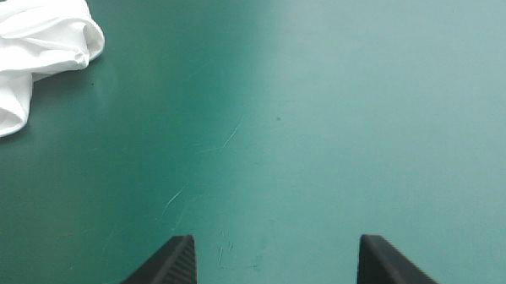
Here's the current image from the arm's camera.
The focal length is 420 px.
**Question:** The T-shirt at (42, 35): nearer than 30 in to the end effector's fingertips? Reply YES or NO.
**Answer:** YES

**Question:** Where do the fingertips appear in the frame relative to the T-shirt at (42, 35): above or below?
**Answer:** below

